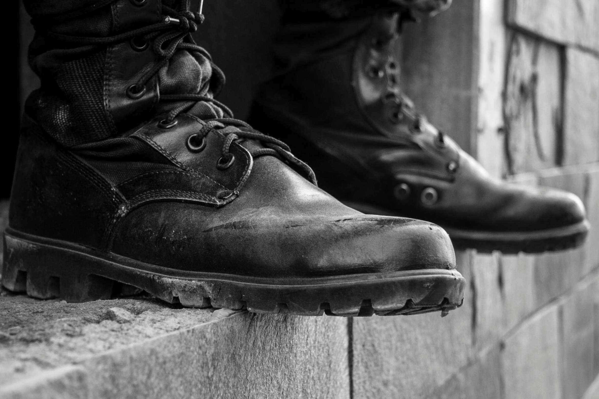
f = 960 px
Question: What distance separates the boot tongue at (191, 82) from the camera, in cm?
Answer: 60.4

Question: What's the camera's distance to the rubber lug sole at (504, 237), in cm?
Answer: 78.3

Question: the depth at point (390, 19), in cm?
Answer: 79.0

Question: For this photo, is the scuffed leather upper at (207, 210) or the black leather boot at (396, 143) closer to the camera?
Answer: scuffed leather upper

